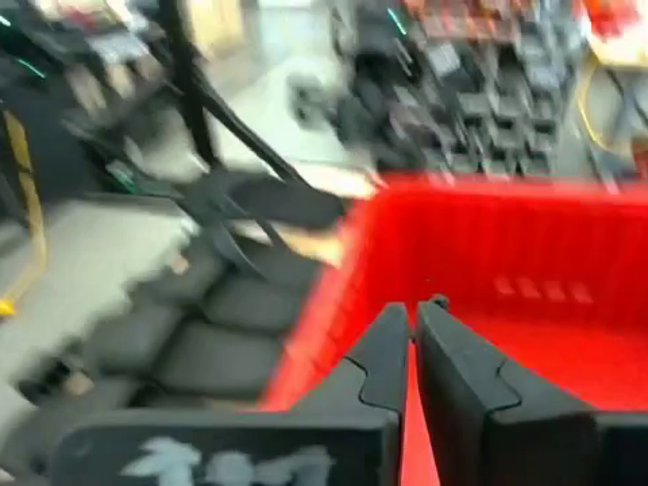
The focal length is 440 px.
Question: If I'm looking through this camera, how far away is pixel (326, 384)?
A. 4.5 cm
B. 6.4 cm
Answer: B

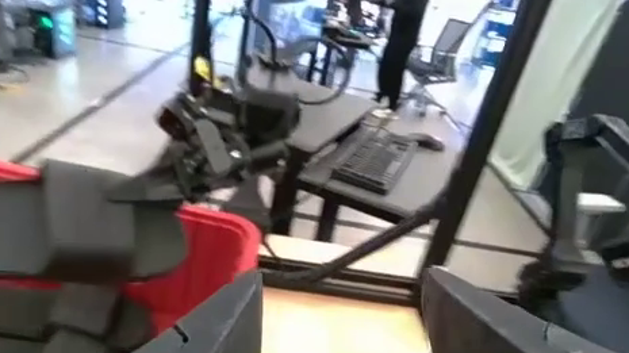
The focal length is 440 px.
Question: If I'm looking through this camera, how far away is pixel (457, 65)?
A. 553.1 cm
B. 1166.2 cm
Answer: A

